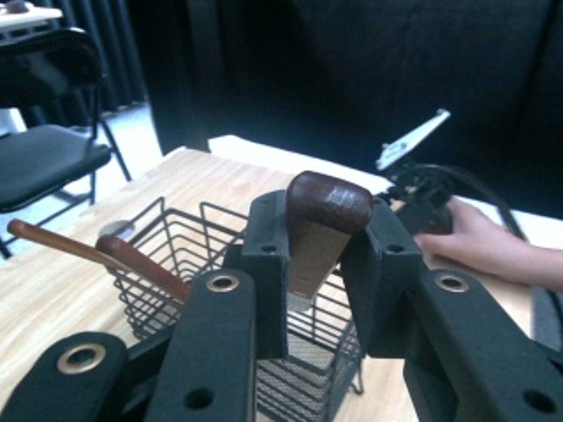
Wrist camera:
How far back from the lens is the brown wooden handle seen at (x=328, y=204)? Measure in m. 0.085 metres
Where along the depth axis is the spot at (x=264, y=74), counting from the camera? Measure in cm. 147.4 centimetres
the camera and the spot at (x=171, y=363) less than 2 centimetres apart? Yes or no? no
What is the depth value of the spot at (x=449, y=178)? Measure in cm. 43.9 centimetres
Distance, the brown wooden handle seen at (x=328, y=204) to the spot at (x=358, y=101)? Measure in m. 1.313 metres
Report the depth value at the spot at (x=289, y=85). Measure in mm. 1436 millimetres
